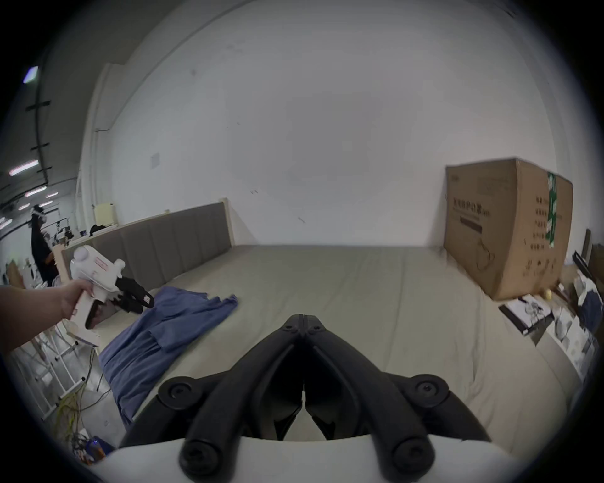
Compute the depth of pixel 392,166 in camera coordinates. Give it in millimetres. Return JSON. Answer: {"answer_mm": 883}
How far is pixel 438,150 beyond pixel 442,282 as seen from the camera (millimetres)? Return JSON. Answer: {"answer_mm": 206}
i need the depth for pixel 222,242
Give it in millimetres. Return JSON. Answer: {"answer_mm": 1230}
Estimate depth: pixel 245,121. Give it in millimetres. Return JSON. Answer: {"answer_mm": 1052}
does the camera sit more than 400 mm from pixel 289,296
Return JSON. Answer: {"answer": true}
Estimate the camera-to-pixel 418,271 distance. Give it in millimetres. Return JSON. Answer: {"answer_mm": 658}
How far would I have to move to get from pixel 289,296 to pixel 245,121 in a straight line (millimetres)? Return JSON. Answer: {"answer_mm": 1196}
